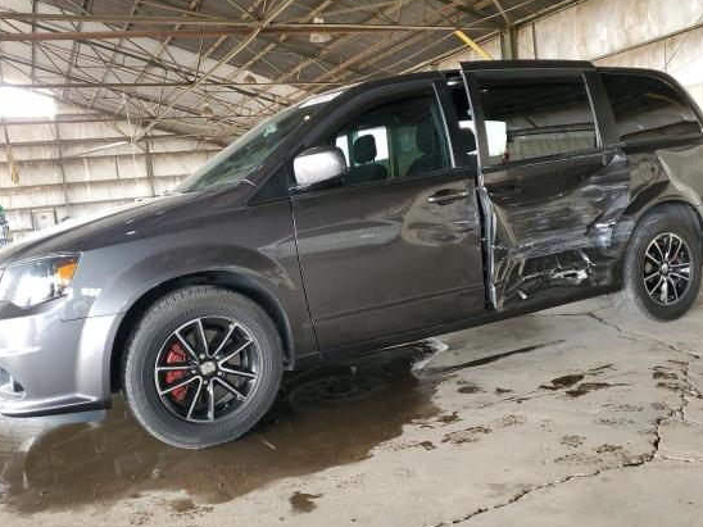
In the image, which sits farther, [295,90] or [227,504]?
[295,90]

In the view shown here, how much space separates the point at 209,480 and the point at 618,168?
2.95 m

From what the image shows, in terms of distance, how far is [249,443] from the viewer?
2933mm

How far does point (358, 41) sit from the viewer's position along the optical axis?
16.4m

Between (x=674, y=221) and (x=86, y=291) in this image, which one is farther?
(x=674, y=221)

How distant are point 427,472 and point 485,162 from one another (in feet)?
5.58

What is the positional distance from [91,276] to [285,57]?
1679 cm

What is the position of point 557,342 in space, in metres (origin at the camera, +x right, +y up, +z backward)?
(1.37, -0.53, -4.15)

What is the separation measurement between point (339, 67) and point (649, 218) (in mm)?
15378

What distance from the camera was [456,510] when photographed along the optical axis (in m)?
2.18

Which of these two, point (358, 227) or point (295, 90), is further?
point (295, 90)

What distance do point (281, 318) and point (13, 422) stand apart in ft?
6.33

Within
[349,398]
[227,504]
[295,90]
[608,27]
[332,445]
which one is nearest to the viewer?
[227,504]

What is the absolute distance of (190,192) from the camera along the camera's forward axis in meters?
3.17

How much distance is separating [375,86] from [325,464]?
1919mm

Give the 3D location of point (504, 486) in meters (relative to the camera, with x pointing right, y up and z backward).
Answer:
(0.57, -0.83, -2.32)

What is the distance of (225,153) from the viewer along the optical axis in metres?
3.72

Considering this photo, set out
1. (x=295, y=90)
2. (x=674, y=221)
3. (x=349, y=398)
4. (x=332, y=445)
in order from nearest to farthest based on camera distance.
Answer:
1. (x=332, y=445)
2. (x=349, y=398)
3. (x=674, y=221)
4. (x=295, y=90)

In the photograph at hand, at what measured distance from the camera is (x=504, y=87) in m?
3.59

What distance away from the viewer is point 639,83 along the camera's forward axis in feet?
13.6

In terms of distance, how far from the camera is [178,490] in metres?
2.52

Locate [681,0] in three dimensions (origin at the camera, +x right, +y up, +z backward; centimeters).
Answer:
(588, 468, -1122)

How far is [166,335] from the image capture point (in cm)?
276
